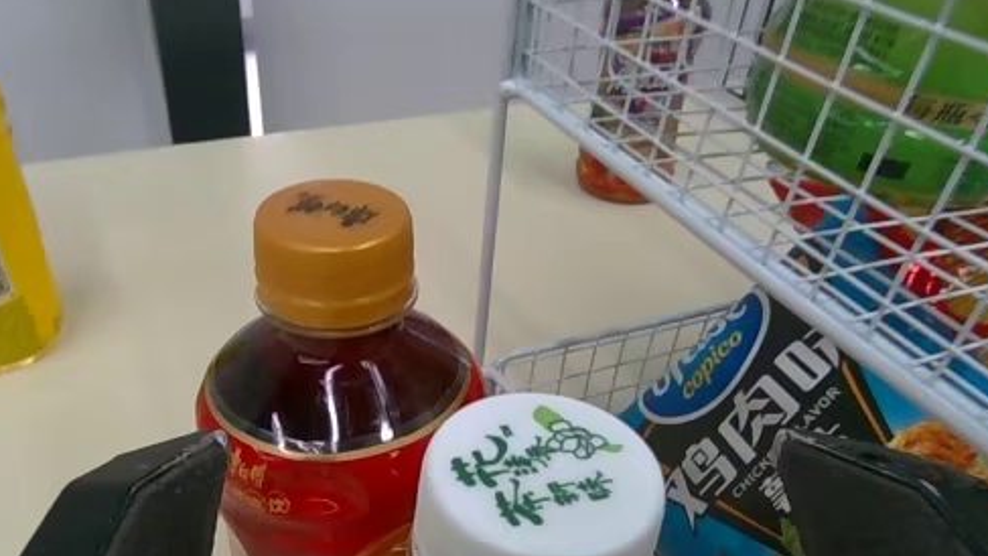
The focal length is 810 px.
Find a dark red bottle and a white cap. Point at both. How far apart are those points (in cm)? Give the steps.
Dark red bottle: pixel (329, 398), depth ≈ 15.5 cm
White cap: pixel (538, 512), depth ≈ 9.1 cm
Gap in the image plane ≈ 3.5 cm
Depth gap = 15.5 − 9.1 = 6.4 cm
Total distance = √(gap in the image plane² + depth gap²) = √(3.5² + 6.4²) = 7.3 cm
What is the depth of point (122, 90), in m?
0.773
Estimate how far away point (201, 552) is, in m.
0.091
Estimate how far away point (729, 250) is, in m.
0.159
